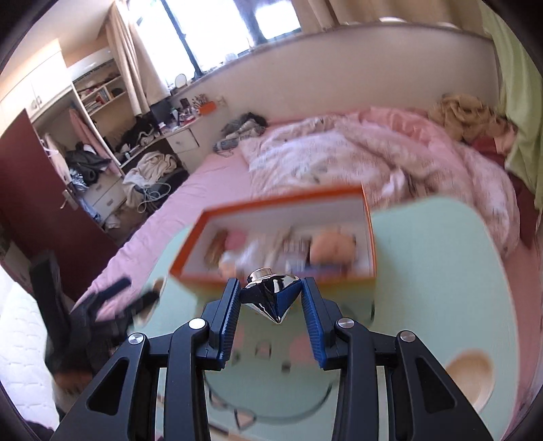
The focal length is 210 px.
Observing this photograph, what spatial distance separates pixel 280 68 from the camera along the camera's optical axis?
3.357 feet

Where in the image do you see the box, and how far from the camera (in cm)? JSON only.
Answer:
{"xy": [278, 237], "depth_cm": 30.1}

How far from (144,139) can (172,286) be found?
2057mm

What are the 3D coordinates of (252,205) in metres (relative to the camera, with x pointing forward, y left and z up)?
(0.296, 0.027, 0.036)

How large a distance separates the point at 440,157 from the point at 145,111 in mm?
2226

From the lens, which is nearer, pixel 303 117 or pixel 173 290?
pixel 173 290

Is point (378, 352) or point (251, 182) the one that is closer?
point (378, 352)

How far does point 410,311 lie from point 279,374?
0.151 meters

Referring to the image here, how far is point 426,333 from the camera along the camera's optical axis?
5.75 inches

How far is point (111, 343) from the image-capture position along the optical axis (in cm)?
12.5

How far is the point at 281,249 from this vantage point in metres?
0.278

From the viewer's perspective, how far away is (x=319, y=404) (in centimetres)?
14.2

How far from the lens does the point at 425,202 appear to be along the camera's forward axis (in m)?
0.253

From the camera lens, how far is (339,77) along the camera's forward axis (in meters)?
0.900

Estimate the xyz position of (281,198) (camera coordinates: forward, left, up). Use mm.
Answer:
(279, -14, 43)

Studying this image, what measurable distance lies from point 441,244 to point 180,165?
1906 mm

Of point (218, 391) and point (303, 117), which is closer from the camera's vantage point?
point (218, 391)

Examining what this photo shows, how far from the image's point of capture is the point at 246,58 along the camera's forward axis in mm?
1048
